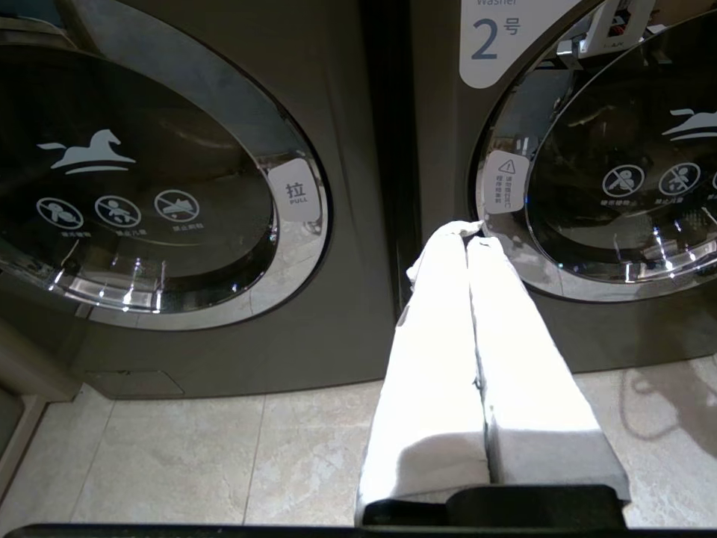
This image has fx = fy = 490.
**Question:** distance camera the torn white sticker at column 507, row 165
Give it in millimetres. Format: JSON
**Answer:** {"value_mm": 604}

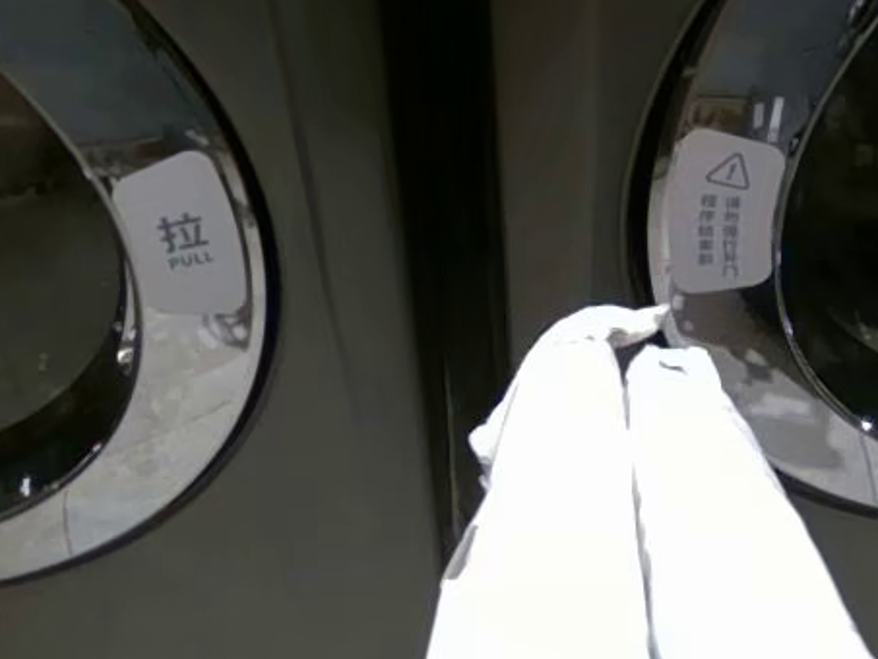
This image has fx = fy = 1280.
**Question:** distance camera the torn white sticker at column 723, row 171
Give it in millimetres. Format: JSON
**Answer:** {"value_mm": 609}

